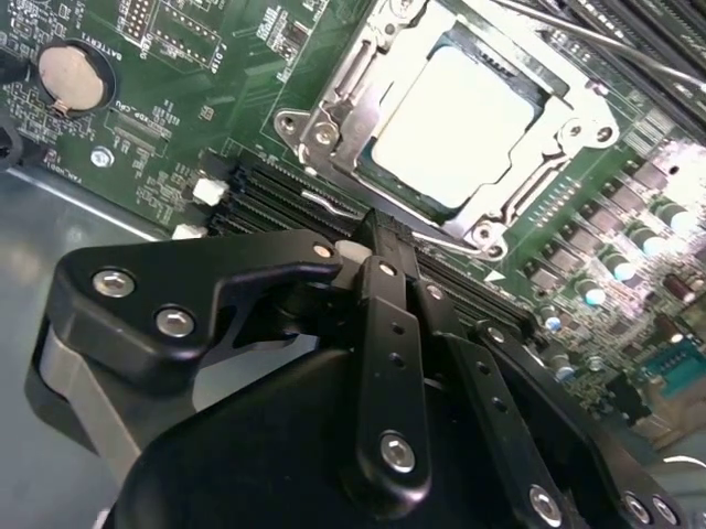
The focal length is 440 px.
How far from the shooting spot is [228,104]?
0.149 m

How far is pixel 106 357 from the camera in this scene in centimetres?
7.0

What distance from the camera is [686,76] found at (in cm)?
13.9

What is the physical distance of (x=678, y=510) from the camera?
0.278ft

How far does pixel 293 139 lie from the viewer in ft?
0.504

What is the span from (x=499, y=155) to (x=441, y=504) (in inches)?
4.60

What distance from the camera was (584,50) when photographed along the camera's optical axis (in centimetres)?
13.6

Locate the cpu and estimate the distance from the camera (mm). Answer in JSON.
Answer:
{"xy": [447, 126], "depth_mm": 144}

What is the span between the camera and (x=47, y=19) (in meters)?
0.136

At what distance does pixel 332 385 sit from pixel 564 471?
5.6 cm

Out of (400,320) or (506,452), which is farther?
(400,320)

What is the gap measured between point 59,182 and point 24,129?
2.1cm

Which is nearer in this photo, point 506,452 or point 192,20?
point 506,452

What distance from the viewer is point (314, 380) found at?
8.1 cm

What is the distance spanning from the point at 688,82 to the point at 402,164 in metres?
0.096

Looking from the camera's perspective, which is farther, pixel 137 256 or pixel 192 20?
pixel 192 20

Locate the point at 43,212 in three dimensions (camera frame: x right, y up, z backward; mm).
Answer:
(-113, 18, -158)

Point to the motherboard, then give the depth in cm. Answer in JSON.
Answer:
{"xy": [178, 99], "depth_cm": 14.8}

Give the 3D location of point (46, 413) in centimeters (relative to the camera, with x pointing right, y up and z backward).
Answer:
(-5.7, -2.8, -8.1)

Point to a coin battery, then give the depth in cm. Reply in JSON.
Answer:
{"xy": [70, 74], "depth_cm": 13.9}
